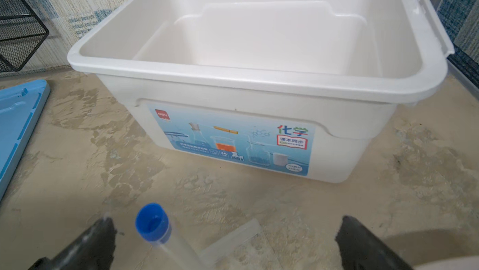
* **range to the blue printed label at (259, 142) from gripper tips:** 156 mm
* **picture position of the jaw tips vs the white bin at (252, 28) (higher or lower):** Lower
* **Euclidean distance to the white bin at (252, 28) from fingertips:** 331 mm
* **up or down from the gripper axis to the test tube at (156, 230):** Down
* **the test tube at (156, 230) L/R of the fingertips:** Left
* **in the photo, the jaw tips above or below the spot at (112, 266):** Above
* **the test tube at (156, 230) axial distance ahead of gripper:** 17 mm
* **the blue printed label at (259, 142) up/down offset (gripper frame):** Down by 60 mm
